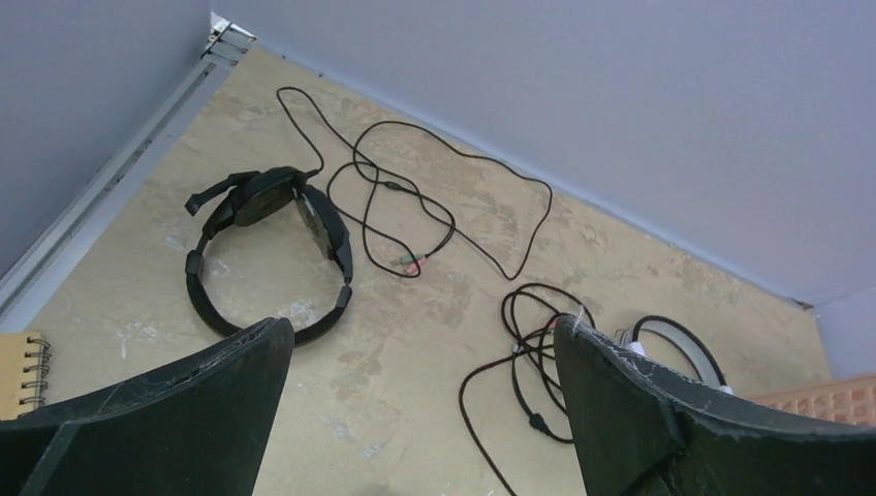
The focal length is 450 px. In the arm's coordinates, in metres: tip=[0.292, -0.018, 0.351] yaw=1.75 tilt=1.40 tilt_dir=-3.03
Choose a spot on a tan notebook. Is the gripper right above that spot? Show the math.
Tan notebook: at (26, 355)
Spot straight below the gripper: (296, 452)
Offset right in the image ≈ -0.228 m
Offset up in the image ≈ 0.061 m
Image right, in the arm's axes = (cos(yaw), sin(yaw)) = (cos(1.75), sin(1.75)) = (-0.178, 0.984)
Image up, in the arm's axes = (-sin(yaw), cos(yaw)) = (-0.984, -0.178)
Move = offset right * image right + offset up * image up = -0.228 * (-0.178, 0.984) + 0.061 * (-0.984, -0.178) = (-0.019, -0.235) m
New position = tip + move = (0.292, -0.018) + (-0.019, -0.235) = (0.273, -0.253) m
Distance to move = sqrt((-0.019)^2 + (-0.235)^2) = 0.236 m
Lined up (within 0.02 m)? 0.236 >= 0.02, so no
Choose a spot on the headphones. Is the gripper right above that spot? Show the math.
Headphones: at (262, 191)
Spot straight below the gripper: (296, 452)
Offset right in the image ≈ -0.082 m
Offset up in the image ≈ 0.231 m
Image right, in the arm's axes = (cos(yaw), sin(yaw)) = (cos(1.75), sin(1.75)) = (-0.178, 0.984)
Image up, in the arm's axes = (-sin(yaw), cos(yaw)) = (-0.984, -0.178)
Move = offset right * image right + offset up * image up = -0.082 * (-0.178, 0.984) + 0.231 * (-0.984, -0.178) = (-0.213, -0.122) m
New position = tip + move = (0.292, -0.018) + (-0.213, -0.122) = (0.079, -0.140) m
Distance to move = sqrt((-0.213)^2 + (-0.122)^2) = 0.245 m
Lined up (within 0.02 m)? 0.245 >= 0.02, so no
